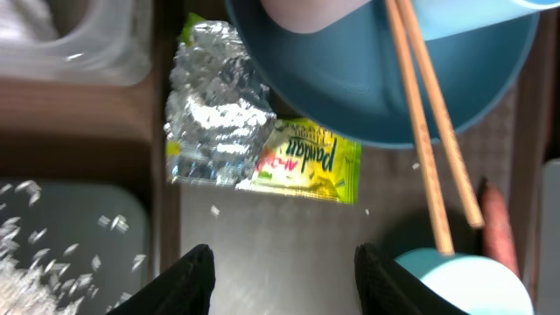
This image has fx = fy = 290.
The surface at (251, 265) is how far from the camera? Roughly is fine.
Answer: 0.20 m.
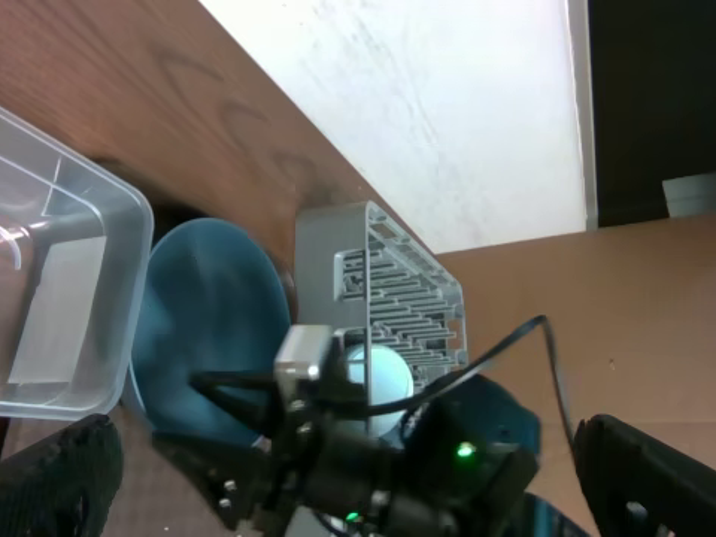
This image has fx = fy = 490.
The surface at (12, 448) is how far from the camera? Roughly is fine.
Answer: 0.29 m.
